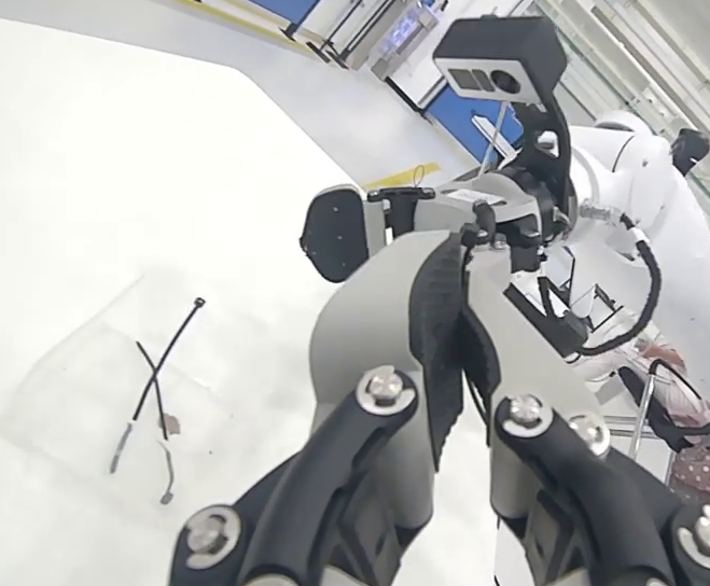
Give the 3D distance separating the surface at (552,471) and the surface at (176,241). Answer in a sentence. A string stretched from the surface at (552,471) to the surface at (176,241) would measure 389 mm.
Give the 3D distance separating the surface at (608,67) and the surface at (551,540). Answer in a sentence. A string stretched from the surface at (608,67) to the surface at (551,540) would measure 5650 mm.
Give the 3D distance separating the surface at (405,407) and the surface at (184,42). Answer in a sentence. A string stretched from the surface at (405,407) to the surface at (184,42) would measure 2977 mm.
